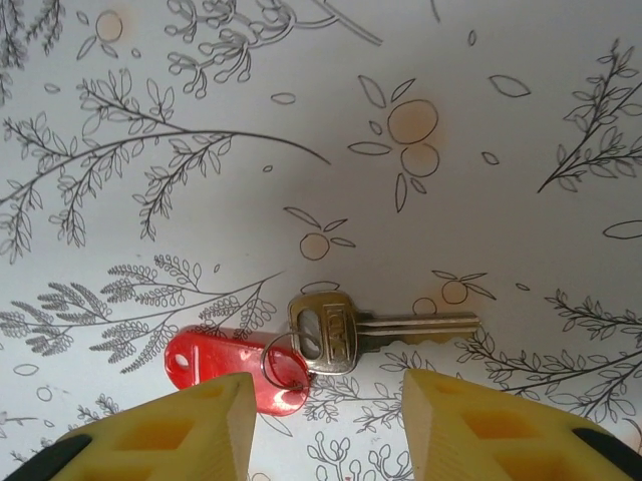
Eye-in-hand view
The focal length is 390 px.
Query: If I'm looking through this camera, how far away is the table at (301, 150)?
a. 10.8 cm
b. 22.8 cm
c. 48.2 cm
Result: a.
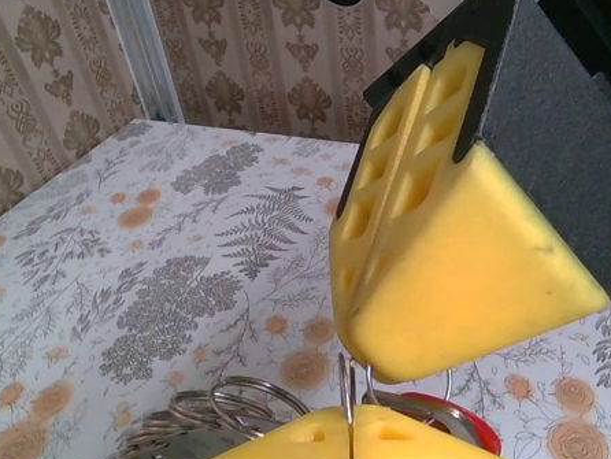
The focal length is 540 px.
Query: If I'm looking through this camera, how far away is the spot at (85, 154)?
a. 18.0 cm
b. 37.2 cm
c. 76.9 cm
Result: c.
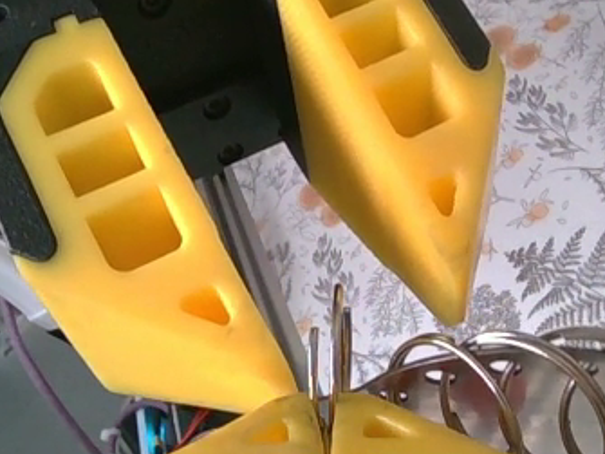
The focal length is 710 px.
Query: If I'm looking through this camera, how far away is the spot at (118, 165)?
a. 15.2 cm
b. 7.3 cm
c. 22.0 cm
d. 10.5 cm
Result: d.
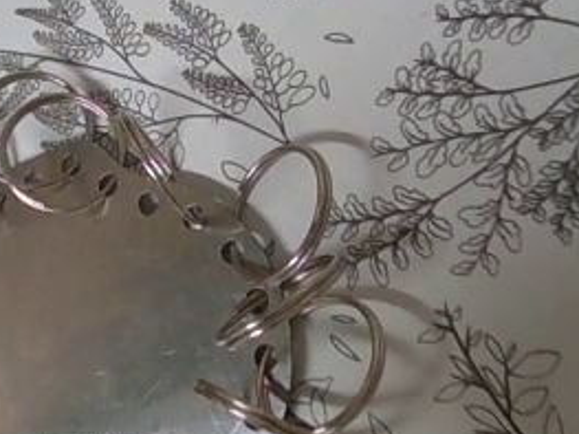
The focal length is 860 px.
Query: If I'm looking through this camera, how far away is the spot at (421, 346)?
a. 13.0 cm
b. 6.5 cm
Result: a.
